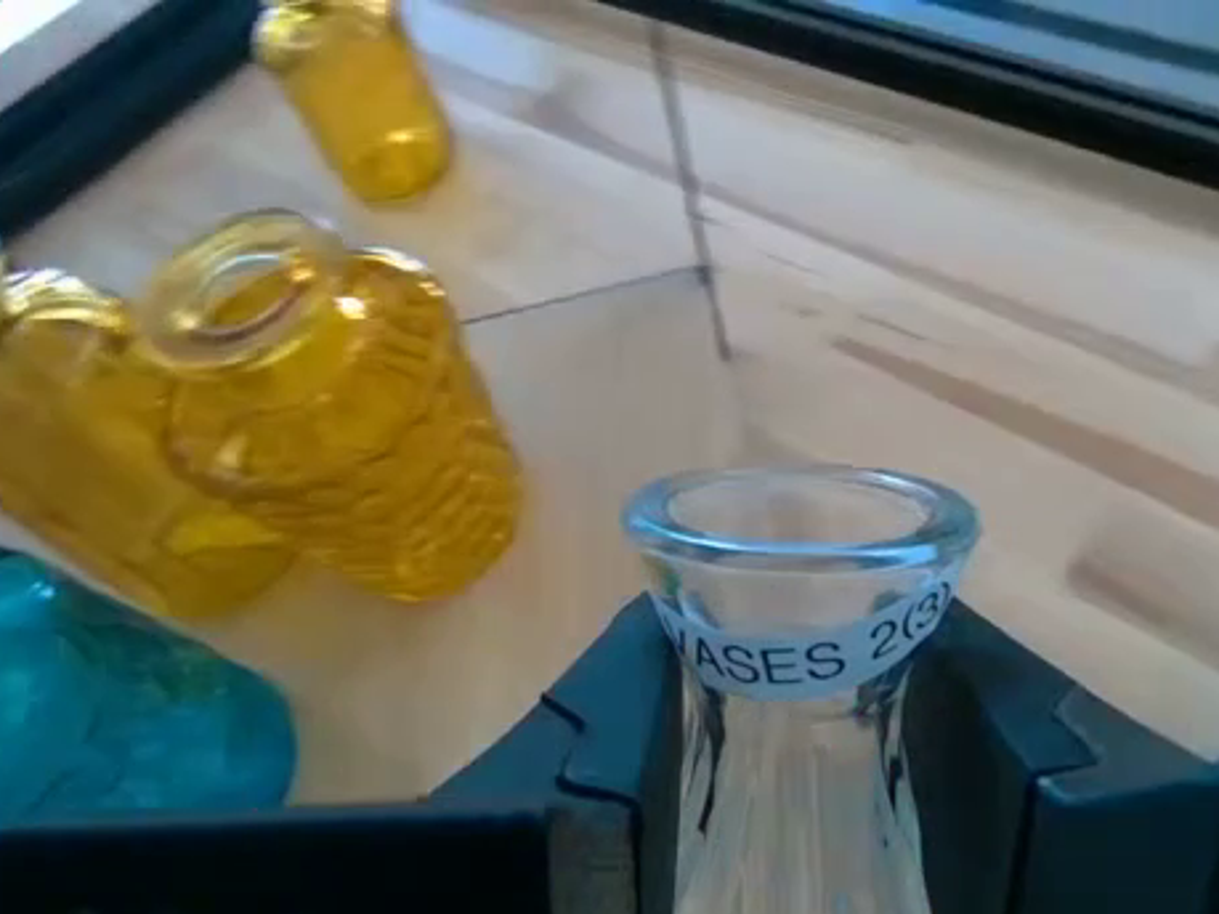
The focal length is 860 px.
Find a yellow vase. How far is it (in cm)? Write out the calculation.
Position in the image: (330, 43)
Opposite edges: (305, 123), (412, 48)
Span in pixels = √((412 − 305)² + (123 − 48)²) = 131 px
Actual span ≈ 5.8 cm
Distance from the camera = focal length × actual span / span in pixels = 860 × 5.8 / 131 = 38.1 cm
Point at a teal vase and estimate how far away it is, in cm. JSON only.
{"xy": [30, 708], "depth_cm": 15.6}
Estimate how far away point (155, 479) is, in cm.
21.4
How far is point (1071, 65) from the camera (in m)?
0.357
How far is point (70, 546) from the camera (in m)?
0.217
